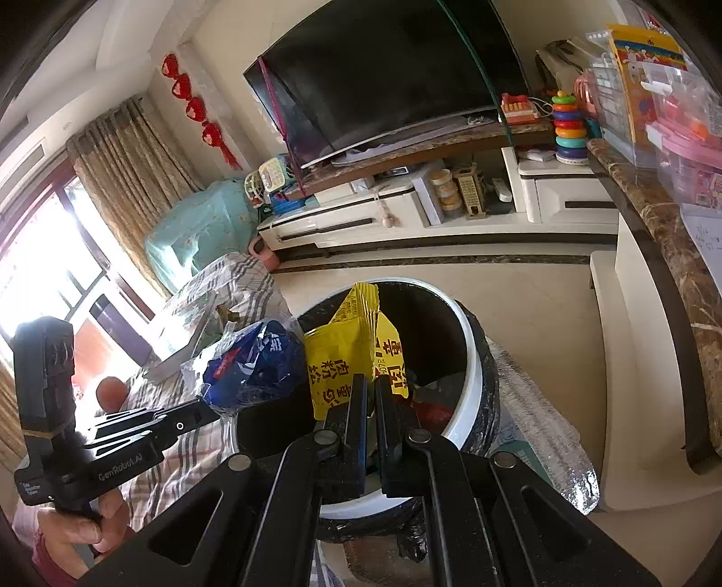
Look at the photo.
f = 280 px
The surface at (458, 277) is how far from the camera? 970 millimetres from the camera.
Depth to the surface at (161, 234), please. Roughly 1684 millimetres.
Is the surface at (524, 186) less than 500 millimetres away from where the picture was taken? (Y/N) N
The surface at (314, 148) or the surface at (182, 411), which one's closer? The surface at (182, 411).
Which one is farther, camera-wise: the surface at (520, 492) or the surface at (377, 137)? It's the surface at (377, 137).
